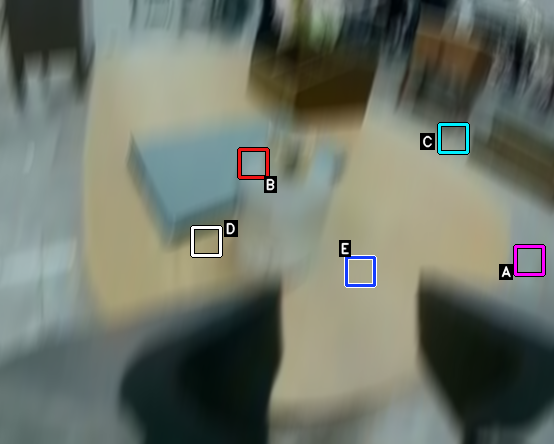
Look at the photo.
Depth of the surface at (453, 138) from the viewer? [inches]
about 62.8 in
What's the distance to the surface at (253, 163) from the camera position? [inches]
about 6.8 in
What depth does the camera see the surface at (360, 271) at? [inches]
about 8.5 in
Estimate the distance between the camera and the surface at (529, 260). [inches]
about 31.8 in
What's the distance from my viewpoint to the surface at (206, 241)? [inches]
about 8.8 in
